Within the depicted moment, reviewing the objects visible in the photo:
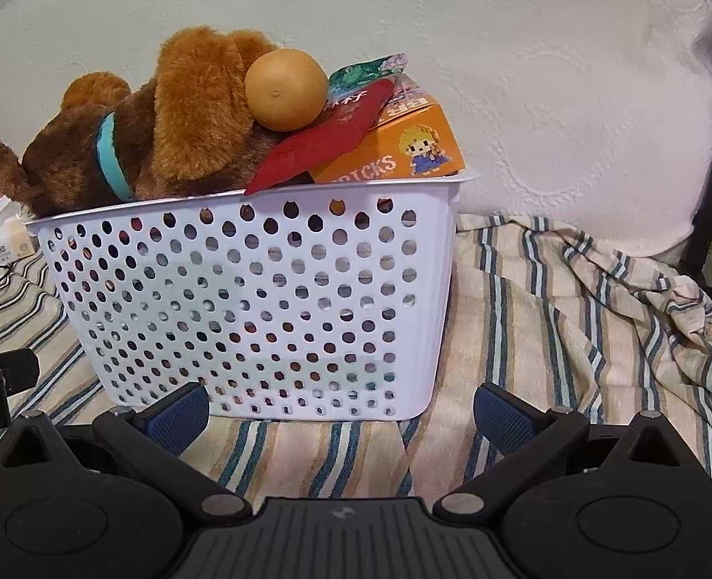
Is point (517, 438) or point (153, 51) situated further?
point (153, 51)

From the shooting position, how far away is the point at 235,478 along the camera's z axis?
239mm

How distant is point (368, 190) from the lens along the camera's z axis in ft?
0.579

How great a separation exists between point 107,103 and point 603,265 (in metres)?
0.461

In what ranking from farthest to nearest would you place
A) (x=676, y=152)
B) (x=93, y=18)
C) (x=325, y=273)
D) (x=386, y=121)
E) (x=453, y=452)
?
1. (x=93, y=18)
2. (x=676, y=152)
3. (x=453, y=452)
4. (x=325, y=273)
5. (x=386, y=121)

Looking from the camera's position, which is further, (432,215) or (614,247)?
(614,247)

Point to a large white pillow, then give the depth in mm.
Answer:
[551,70], 392 mm

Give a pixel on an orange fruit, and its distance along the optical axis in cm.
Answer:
[286,89], 16.2 cm

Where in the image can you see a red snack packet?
(327, 138)

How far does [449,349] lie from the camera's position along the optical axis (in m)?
0.318

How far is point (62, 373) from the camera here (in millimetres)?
287

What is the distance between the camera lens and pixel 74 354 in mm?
308

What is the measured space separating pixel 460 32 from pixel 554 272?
294 mm

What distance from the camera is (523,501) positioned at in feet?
0.185

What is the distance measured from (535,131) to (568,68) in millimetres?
94

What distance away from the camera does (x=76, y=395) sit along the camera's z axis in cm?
27.0

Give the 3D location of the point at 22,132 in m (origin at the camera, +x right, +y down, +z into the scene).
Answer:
(-0.681, -0.333, 0.590)

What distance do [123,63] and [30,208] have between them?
479mm

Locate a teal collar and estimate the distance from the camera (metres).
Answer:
(110, 161), 0.180 metres

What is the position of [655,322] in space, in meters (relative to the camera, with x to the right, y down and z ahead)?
(0.283, 0.028, 0.310)

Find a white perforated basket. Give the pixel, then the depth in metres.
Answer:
[250,305], 0.216 metres

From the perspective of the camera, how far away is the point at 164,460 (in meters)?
0.067
